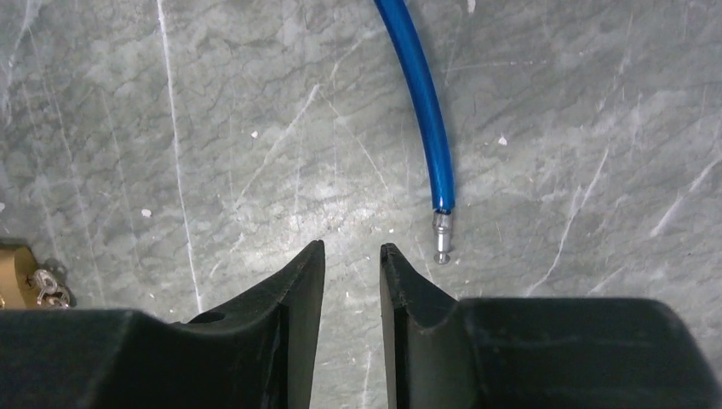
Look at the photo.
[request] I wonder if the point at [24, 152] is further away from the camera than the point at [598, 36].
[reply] Yes
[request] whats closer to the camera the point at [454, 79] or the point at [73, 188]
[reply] The point at [454, 79]
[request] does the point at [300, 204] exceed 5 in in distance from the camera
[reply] Yes
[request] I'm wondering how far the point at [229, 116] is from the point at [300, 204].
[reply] 2.5 in
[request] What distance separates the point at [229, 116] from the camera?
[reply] 8.1 in
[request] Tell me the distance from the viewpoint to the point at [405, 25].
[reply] 6.7 in
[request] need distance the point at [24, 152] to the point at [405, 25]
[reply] 9.9 in
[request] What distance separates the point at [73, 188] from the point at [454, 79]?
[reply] 9.8 in
